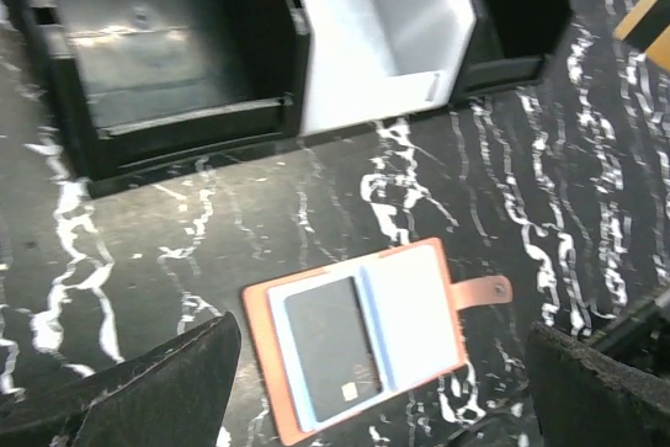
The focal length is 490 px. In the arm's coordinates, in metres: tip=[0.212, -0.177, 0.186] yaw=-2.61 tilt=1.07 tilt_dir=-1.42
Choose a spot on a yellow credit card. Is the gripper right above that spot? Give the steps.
Yellow credit card: at (669, 26)
Where the gripper would land: (224, 317)
Error right in the picture ≈ 0.150 m
Error up in the picture ≈ 0.138 m
Picture right, in the arm's axes = (cos(yaw), sin(yaw)) = (cos(-2.61), sin(-2.61)) = (-0.862, -0.507)
Picture up, in the arm's axes = (-sin(yaw), cos(yaw)) = (0.507, -0.862)
Move = error right · picture right + error up · picture up = 0.150 · (-0.862, -0.507) + 0.138 · (0.507, -0.862) = (-0.059, -0.195) m
Target = tip + move = (0.212, -0.177) + (-0.059, -0.195) = (0.153, -0.372) m
Length of the move = √((-0.059)² + (-0.195)²) = 0.204 m
Lined up (within 0.02 m)? 0.204 ≥ 0.02, so no
